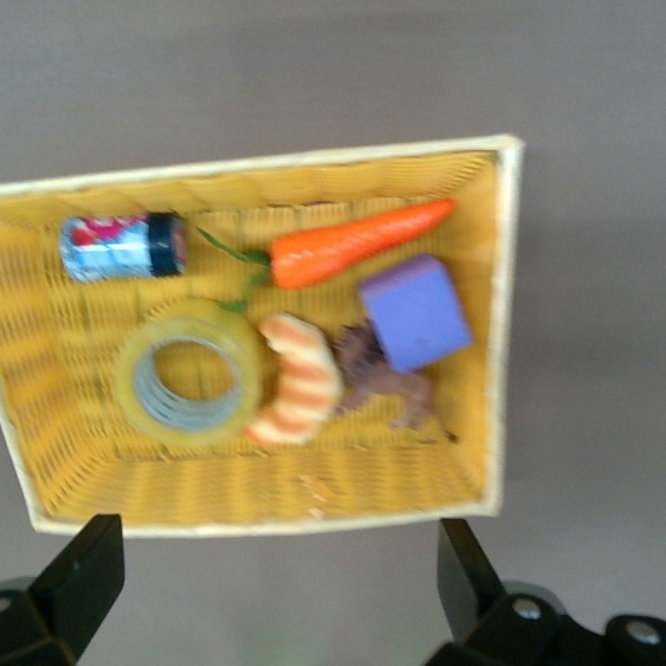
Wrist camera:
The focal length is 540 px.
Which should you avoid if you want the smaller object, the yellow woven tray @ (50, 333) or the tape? The yellow woven tray
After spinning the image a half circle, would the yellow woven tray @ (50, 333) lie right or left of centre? Right
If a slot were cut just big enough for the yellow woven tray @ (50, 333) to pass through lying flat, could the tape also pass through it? Yes
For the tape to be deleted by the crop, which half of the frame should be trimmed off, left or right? Left
